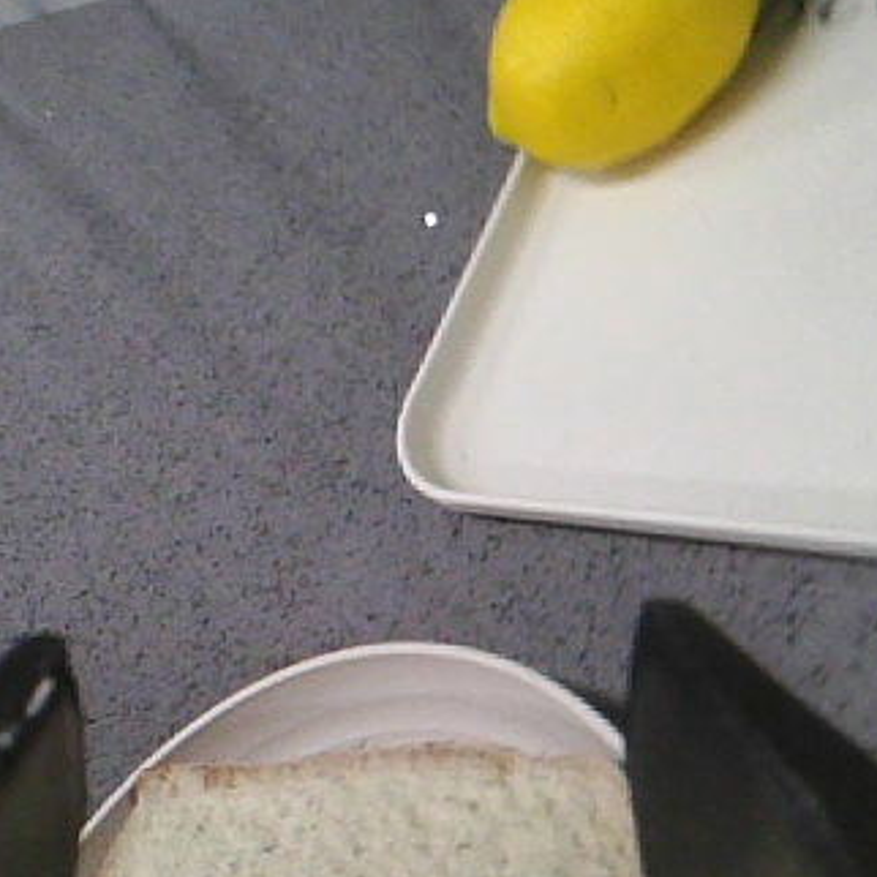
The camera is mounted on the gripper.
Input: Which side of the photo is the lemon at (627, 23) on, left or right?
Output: right
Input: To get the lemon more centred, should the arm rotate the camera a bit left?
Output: no
